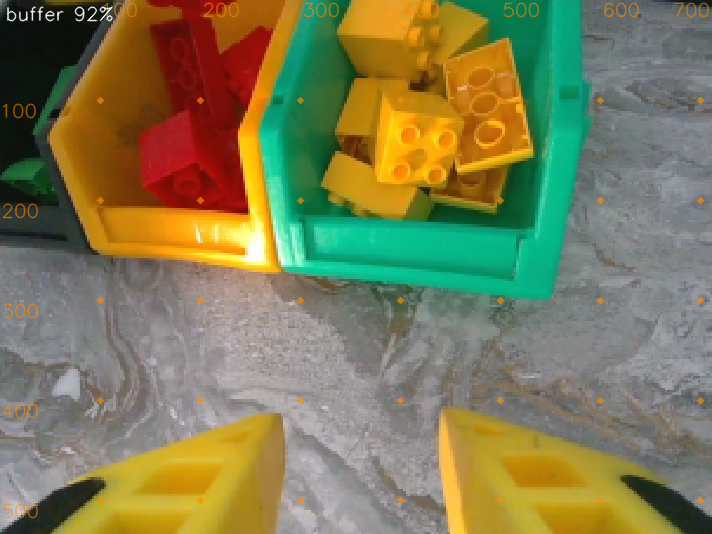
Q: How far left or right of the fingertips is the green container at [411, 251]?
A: right 22 mm
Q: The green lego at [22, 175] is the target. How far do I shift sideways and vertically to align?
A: left 227 mm and up 4 mm
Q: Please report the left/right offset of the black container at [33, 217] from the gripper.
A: left 195 mm
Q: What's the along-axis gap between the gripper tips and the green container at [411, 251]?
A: approx. 98 mm
